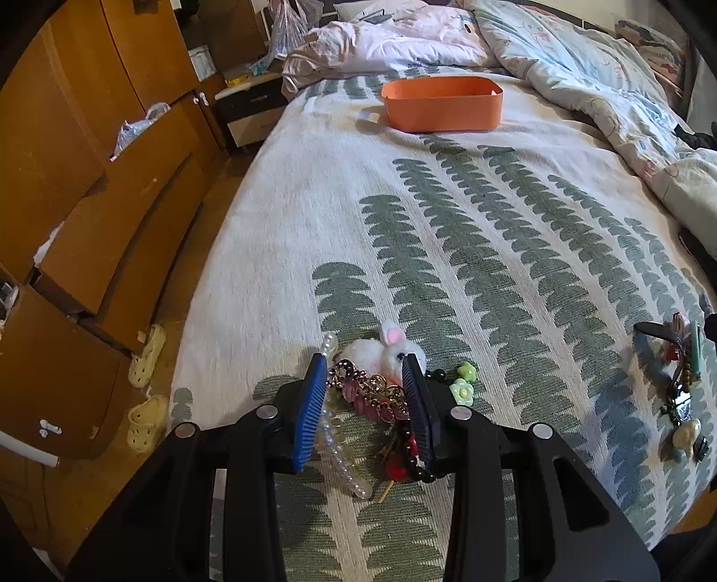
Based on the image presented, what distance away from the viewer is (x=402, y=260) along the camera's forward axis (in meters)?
0.246

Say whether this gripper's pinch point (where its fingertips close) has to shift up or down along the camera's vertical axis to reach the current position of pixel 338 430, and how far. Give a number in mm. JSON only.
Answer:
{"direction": "down", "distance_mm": 59}

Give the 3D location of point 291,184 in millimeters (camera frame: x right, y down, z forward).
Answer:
(-91, -142, 339)

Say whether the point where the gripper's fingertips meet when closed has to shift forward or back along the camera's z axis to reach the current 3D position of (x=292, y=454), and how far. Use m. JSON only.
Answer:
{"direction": "back", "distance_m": 0.067}

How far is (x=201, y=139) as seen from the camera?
1124 millimetres

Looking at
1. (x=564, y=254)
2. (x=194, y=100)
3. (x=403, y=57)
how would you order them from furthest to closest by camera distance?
(x=194, y=100)
(x=403, y=57)
(x=564, y=254)

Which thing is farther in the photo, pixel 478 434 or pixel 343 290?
pixel 343 290

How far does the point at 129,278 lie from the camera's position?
616mm

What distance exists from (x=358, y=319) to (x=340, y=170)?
8.53 inches

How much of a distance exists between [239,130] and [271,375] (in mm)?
1558

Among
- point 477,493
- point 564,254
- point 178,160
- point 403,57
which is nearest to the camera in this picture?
point 477,493

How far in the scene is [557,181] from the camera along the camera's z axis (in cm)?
27.0

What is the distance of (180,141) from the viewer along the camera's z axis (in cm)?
76.0

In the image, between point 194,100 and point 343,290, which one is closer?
point 343,290

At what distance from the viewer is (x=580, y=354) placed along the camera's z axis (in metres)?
0.163

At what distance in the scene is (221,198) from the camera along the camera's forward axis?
1168mm

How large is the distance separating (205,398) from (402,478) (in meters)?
0.175

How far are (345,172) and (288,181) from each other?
7.9cm

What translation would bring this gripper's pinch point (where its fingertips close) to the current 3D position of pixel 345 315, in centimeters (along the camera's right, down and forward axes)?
(-1.1, -1.6, 8.9)

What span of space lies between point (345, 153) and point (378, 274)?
22.2cm

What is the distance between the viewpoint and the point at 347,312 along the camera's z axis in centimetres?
22.1

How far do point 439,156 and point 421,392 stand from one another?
344mm

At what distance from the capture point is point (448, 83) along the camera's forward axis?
15.51 inches

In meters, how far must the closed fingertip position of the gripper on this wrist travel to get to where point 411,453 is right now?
0.067

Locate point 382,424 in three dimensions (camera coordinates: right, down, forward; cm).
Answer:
(1.5, 8.9, 17.0)

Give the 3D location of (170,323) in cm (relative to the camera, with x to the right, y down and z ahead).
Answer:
(-66.3, 11.0, 80.5)

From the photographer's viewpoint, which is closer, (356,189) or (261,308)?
(261,308)
